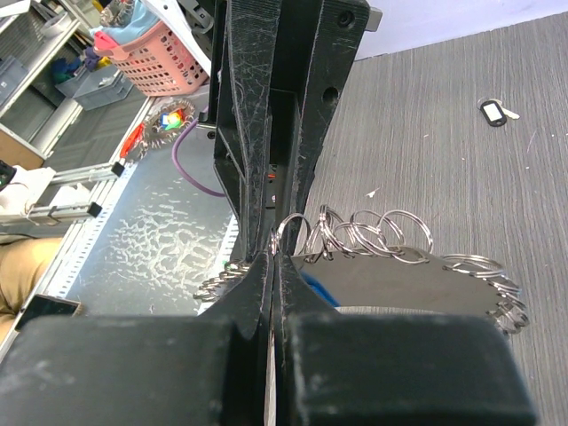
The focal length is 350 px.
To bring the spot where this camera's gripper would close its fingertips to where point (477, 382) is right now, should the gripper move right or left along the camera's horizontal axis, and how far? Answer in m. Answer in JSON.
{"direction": "right", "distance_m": 0.020}

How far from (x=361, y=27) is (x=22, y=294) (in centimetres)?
98.4

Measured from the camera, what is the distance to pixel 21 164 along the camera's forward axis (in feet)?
10.272

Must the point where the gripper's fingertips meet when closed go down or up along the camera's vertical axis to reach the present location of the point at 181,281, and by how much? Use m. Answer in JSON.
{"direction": "down", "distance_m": 0.087}

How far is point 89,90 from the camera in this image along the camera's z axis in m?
3.419

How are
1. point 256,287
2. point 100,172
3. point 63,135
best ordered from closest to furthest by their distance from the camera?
point 256,287 → point 100,172 → point 63,135

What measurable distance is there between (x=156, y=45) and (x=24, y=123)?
3.542 meters

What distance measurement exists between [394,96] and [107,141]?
290.9 cm

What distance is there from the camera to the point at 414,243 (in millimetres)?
431

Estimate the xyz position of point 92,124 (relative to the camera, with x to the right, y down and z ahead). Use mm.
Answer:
(-1786, -884, 3311)

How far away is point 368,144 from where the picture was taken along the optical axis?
0.550m

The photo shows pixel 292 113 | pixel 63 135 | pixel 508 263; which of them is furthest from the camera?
pixel 63 135

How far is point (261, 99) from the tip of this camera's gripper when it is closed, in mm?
71

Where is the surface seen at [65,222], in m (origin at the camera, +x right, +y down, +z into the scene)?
(-0.518, 0.013, 0.837)

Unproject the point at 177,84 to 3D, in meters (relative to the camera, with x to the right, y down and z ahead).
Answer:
(-0.256, -0.334, 0.877)

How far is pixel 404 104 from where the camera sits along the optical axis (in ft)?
1.852

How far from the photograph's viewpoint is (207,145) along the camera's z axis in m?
0.743

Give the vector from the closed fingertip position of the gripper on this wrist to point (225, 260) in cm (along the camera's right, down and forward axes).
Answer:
(-8.1, 5.0, 39.7)

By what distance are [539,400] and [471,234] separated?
0.571 ft

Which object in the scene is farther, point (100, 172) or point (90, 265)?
point (100, 172)

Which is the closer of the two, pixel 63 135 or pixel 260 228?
pixel 260 228

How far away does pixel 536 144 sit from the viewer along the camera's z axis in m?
0.432

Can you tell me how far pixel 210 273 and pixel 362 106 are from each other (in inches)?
14.96

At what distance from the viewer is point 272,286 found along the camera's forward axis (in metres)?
0.104

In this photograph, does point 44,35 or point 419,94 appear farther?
point 44,35

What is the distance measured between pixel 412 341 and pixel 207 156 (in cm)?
72.0

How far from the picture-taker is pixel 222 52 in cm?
17.8
